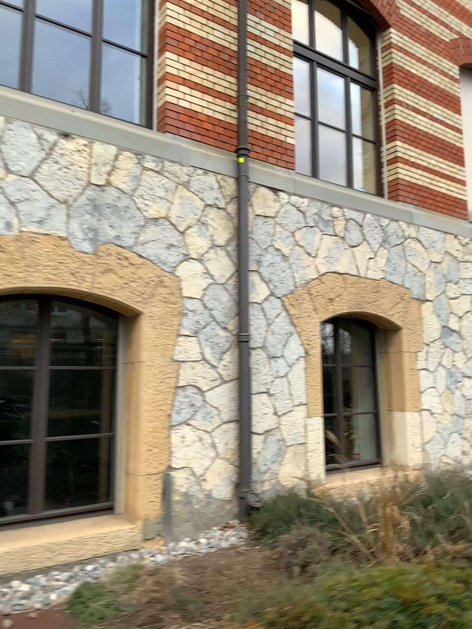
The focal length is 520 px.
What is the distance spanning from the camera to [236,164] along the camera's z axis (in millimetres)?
4898

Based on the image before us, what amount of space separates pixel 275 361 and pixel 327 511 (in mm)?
1548

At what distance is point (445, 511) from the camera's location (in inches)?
145

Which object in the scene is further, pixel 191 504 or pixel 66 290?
pixel 191 504

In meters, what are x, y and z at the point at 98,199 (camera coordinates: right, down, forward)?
(-1.08, -0.86, 4.13)

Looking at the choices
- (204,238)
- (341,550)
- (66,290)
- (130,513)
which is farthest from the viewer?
(204,238)

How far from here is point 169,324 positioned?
4.36 m

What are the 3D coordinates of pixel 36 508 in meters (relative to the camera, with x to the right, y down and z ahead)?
(-1.49, 1.51, 3.94)

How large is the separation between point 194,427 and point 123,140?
8.08 ft

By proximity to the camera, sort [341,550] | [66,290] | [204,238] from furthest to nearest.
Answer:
[204,238] > [66,290] > [341,550]

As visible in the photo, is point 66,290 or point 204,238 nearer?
point 66,290

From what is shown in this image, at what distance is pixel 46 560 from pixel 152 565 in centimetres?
72

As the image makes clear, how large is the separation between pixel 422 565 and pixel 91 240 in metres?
3.27

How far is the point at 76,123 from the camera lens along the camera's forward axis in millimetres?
4094

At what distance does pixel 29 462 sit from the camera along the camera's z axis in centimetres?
397

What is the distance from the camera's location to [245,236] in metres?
4.84

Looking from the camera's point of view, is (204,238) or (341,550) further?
(204,238)

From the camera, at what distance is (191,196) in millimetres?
4641

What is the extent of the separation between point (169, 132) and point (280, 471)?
3288 millimetres

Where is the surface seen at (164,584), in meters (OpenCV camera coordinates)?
(-0.45, 1.76, 3.31)

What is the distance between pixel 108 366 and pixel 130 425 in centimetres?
52

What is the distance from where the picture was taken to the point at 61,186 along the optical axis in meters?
3.96

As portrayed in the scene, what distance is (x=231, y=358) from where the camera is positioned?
4664 mm
